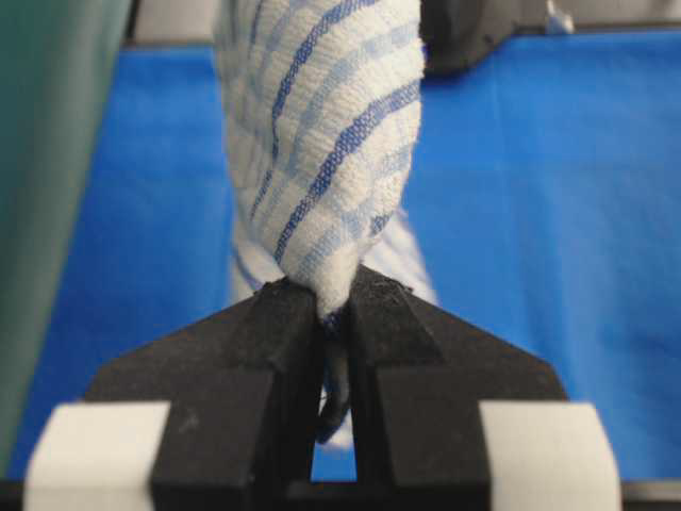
which is nearer, point (495, 241) or point (553, 17)
(a) point (553, 17)
(b) point (495, 241)

b

Quick check: how far is point (495, 241) from point (183, 139)?
(a) 0.332 meters
(b) 0.627 meters
(c) 0.176 meters
(d) 1.182 meters

a

Calculate the distance from point (297, 342) to point (605, 142).
(a) 0.617 meters
(b) 1.021 meters

a

Is point (142, 330) more in the foreground than point (183, 139)?
(a) No
(b) Yes

b

Looking at this photo, what's the depth of point (297, 342)?
(a) 0.108 meters
(b) 0.070 meters
(c) 0.165 meters

a

Where along the depth axis is point (605, 142), counting from the camera?
(a) 1.352 meters
(b) 0.649 meters
(c) 2.817 meters
(d) 0.311 meters

b

What's the depth of point (205, 72) in this frame?
(a) 0.487 meters
(b) 0.750 meters

b

